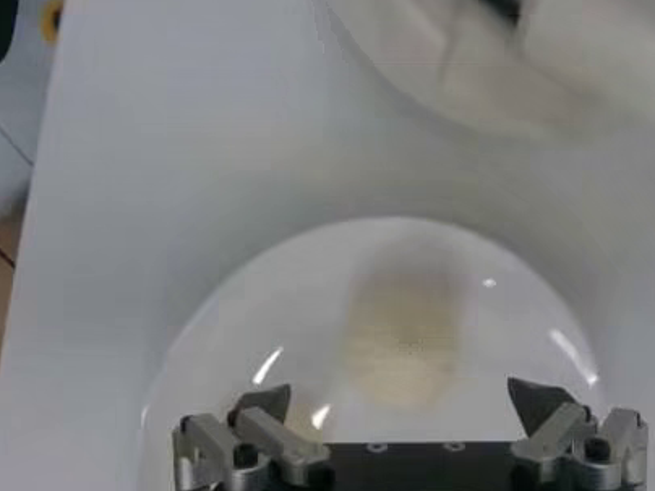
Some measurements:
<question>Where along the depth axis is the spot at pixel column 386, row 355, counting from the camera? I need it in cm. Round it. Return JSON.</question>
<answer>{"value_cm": 35}</answer>
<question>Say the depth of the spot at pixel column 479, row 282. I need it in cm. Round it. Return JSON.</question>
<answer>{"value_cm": 35}</answer>
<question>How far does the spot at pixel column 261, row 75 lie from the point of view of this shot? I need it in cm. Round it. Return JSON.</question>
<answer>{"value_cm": 35}</answer>
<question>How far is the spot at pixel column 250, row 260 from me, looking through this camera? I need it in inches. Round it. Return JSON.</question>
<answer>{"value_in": 13}</answer>
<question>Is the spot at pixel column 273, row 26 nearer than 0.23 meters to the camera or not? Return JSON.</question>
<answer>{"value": false}</answer>
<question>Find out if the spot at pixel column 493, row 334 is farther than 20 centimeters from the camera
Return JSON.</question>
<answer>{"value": true}</answer>
